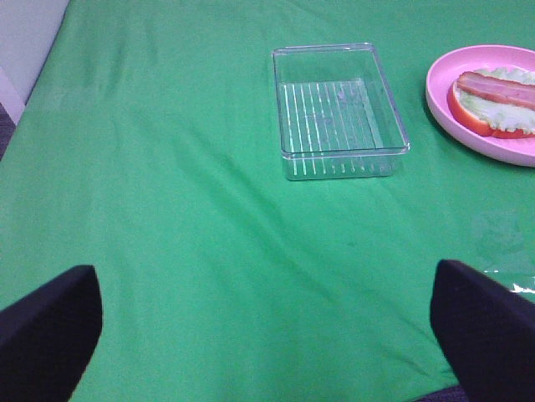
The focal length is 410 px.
how far is the hand from the green cloth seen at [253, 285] at the finger tips
A rough figure will do.
0.27m

